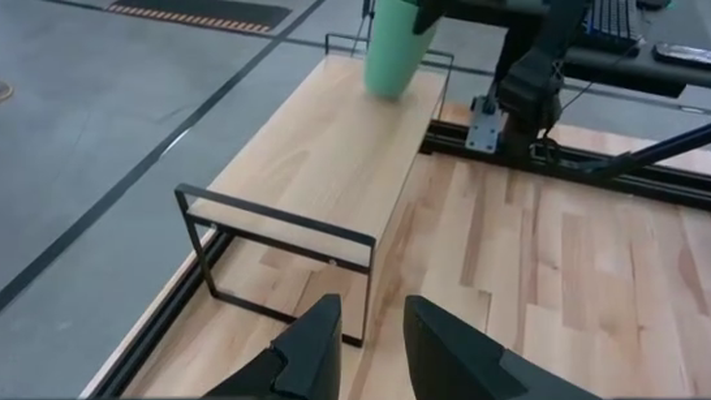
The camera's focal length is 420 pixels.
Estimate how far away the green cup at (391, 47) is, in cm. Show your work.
True size ≈ 7.2 cm
Edge pixels: (370, 44), (424, 54)
Size in pixels = √((424 - 370)² + (54 - 44)²) = 55 px
Distance from the camera = focal length × true size / size in pixels = 420 × 7.2 / 55 = 55.0 cm
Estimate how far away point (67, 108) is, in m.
2.441
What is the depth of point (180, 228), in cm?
179.0
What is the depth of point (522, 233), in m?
0.624
